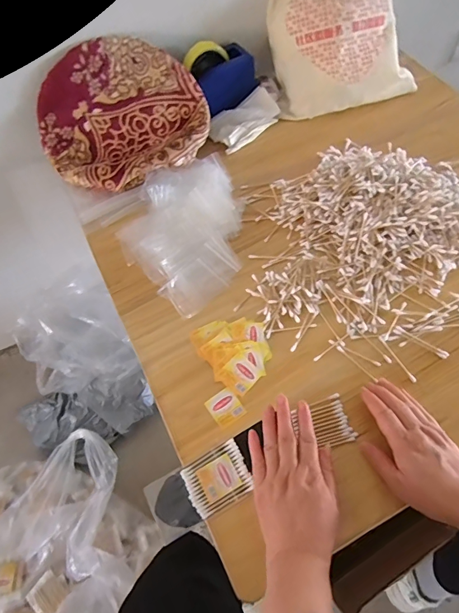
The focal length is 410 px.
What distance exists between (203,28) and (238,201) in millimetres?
463

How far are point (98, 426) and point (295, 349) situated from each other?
63.9 cm

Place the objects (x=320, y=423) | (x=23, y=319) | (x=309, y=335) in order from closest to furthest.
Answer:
(x=320, y=423), (x=309, y=335), (x=23, y=319)

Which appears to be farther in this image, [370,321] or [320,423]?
[370,321]

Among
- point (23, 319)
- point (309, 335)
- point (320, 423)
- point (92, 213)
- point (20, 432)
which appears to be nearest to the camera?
point (320, 423)

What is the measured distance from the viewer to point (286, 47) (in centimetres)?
73.9

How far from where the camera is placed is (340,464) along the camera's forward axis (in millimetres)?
476

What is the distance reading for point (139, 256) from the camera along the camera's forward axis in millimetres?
627

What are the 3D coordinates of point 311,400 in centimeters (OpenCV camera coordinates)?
(10.7, 12.3, 53.0)

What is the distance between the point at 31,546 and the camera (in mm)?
782

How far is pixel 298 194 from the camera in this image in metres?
0.66

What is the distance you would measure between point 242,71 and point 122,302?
1.573ft

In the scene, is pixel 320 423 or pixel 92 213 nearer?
pixel 320 423

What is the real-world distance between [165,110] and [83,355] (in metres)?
0.57

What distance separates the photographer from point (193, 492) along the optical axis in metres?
0.47

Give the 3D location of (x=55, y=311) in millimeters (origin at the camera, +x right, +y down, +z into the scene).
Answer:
(-341, 9, 797)

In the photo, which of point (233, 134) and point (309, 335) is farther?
point (233, 134)

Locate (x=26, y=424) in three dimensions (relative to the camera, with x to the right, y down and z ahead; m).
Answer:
(-0.520, 0.302, 1.040)

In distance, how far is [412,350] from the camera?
544 mm

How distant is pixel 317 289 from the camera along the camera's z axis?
1.948 feet

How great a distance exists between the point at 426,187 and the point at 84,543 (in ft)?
2.71

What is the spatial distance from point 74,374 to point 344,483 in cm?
71.8

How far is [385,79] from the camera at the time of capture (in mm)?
759
